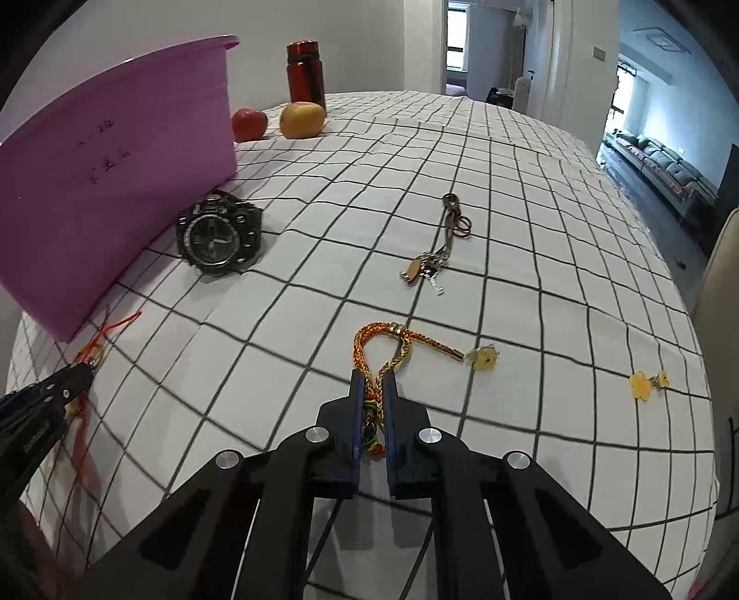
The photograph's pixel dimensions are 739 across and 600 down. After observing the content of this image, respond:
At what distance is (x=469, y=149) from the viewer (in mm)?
334

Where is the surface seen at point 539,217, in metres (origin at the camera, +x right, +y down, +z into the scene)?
(0.161, -0.093, 0.224)

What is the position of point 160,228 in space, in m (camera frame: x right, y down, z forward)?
(-0.215, -0.089, 0.223)

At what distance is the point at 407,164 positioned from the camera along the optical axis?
0.286 metres

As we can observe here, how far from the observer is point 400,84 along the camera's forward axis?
145.9 cm

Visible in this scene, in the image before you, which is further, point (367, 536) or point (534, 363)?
point (534, 363)

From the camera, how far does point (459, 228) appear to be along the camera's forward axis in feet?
0.665

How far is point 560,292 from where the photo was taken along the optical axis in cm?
16.3

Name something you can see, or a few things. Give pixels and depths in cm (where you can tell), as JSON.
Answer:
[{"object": "orange braided bracelet", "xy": [370, 339]}, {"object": "watch", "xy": [217, 236], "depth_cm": 16.2}]

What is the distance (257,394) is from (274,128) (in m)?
0.537

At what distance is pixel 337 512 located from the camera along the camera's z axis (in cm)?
9.4

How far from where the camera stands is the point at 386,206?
226mm

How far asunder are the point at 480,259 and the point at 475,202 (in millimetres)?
84

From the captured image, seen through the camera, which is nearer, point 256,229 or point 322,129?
point 256,229

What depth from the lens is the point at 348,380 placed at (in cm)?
13.2

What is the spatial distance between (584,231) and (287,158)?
35.7cm

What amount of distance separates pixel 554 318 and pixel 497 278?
0.046m

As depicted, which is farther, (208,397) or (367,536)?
(208,397)
